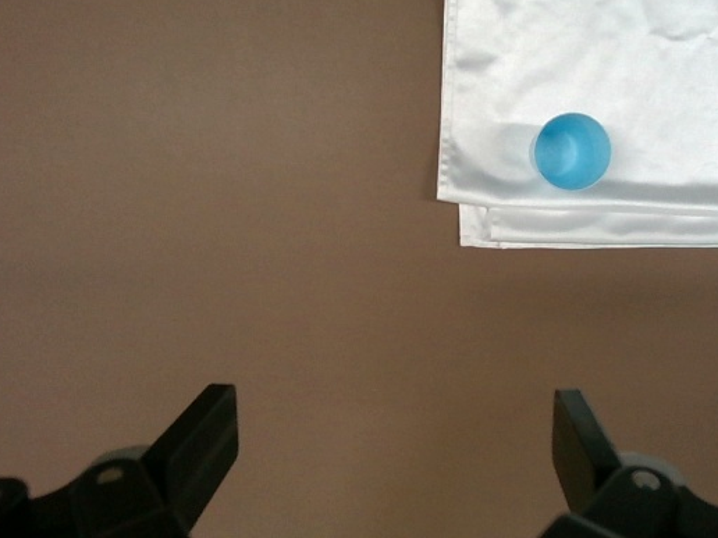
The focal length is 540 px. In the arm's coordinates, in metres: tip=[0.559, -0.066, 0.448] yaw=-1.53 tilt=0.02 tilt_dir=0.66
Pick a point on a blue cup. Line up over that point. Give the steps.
Blue cup: pixel (572, 148)
Going straight down, the gripper lands at: (425, 236)
Offset right in the image ≈ 0.151 m
Offset up in the image ≈ 0.094 m
Image right, in the arm's axes = (cos(yaw), sin(yaw)) = (cos(-1.53), sin(-1.53)) = (0.041, -0.999)
Image up, in the arm's axes = (-sin(yaw), cos(yaw)) = (0.999, 0.041)
Move = offset right × image right + offset up × image up = 0.151 × (0.041, -0.999) + 0.094 × (0.999, 0.041) = (0.100, -0.147) m
New position = tip + move = (0.559, -0.066) + (0.100, -0.147) = (0.659, -0.213) m
Length of the move = √(0.100² + (-0.147)²) = 0.178 m
Already lined up (within 0.02 m)? 0.178 ≥ 0.02, so no
